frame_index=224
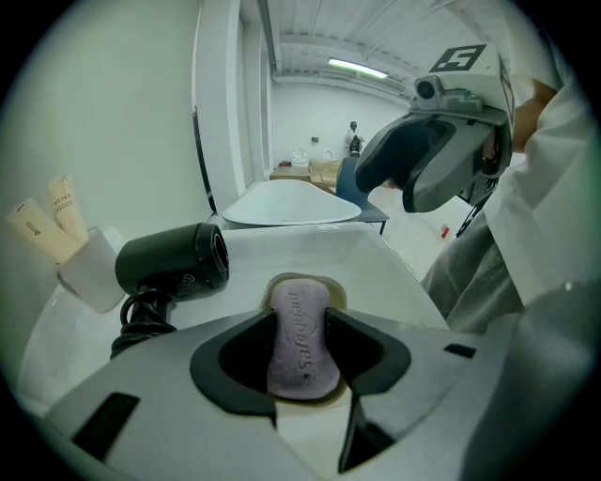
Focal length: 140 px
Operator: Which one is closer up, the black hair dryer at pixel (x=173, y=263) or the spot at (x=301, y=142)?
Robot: the black hair dryer at pixel (x=173, y=263)
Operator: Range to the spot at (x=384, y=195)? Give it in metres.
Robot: about 3.02 meters
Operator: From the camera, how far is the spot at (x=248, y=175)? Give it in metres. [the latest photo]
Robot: about 1.66 meters
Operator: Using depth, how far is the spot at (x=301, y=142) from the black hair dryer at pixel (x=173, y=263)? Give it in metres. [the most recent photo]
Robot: about 4.28 meters
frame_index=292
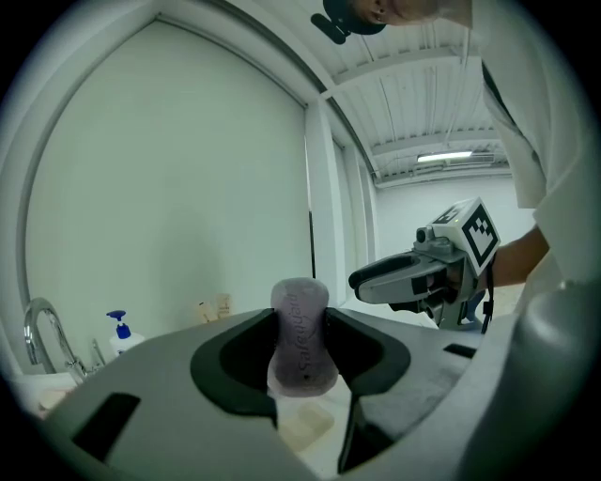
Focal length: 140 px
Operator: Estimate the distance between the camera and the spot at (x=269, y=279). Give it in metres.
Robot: about 0.82 meters
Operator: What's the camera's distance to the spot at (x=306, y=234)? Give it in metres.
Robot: about 1.15 meters
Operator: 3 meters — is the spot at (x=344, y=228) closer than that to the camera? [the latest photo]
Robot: yes
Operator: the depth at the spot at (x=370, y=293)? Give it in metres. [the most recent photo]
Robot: about 0.14 meters
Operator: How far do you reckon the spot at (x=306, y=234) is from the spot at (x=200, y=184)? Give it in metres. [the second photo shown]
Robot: about 0.82 meters
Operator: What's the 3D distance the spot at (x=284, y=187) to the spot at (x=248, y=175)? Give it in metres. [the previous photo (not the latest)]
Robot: about 0.60 meters
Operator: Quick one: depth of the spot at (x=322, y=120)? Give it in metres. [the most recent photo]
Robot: about 1.18 meters
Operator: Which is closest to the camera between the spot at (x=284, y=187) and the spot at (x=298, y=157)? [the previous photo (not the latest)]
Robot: the spot at (x=284, y=187)
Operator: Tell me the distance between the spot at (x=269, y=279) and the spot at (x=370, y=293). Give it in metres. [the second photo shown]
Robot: about 0.75 meters
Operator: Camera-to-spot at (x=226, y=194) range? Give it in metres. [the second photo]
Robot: about 0.61 meters
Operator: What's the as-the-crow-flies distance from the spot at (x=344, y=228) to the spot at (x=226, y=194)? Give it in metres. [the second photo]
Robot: about 1.43 meters
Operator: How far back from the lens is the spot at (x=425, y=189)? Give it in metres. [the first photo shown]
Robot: about 0.06 meters
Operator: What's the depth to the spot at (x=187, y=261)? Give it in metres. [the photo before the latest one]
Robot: about 0.11 meters
